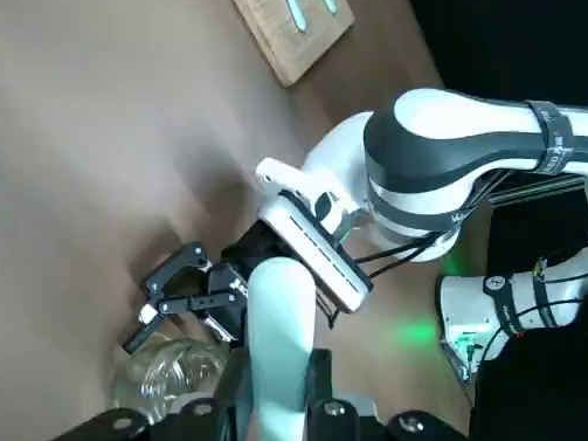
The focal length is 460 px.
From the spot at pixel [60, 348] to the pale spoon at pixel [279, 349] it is 0.265 m.
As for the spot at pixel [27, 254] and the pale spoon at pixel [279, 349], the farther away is the spot at pixel [27, 254].
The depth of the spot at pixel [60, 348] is 0.337 m.
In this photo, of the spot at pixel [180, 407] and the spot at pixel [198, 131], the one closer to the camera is the spot at pixel [180, 407].
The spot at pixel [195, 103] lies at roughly 0.501 m from the camera.
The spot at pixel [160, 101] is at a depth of 0.463 m.
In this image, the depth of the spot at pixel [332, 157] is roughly 0.455 m.
